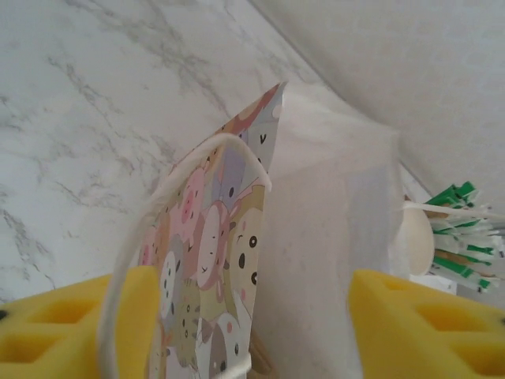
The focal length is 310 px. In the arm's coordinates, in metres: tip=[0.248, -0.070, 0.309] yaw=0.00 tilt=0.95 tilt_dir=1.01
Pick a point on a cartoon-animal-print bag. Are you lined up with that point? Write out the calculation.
Cartoon-animal-print bag: pixel (202, 240)
Spot straight below the gripper: (91, 270)
Gap right in the picture ≈ 0.032 m
Gap up in the picture ≈ 0.022 m
Picture right, in the arm's axes = (cos(yaw), sin(yaw)) = (cos(0.00), sin(0.00)) = (1.000, 0.000)
Picture up, in the arm's axes = (-sin(yaw), cos(yaw)) = (0.000, 1.000)
Move = gap right × picture right + gap up × picture up = 0.032 × (1.000, 0.000) + 0.022 × (0.000, 1.000) = (0.032, 0.022) m
Goal = tip + move = (0.248, -0.070) + (0.032, 0.022) = (0.280, -0.048) m
Distance to move = √(0.032² + 0.022²) = 0.039 m
Lined up (within 0.02 m)? 0.039 ≥ 0.02, so no
